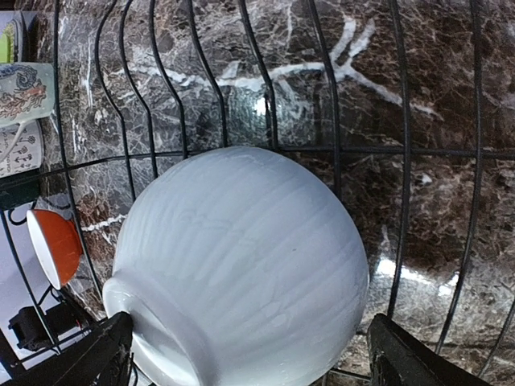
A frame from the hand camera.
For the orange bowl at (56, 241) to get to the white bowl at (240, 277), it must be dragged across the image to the right.
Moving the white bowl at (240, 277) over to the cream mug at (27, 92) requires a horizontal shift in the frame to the left.
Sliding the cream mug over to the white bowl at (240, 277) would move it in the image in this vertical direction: down.
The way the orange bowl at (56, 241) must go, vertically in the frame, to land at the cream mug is up.
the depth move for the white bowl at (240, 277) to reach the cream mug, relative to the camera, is farther
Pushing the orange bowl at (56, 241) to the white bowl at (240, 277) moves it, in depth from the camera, closer
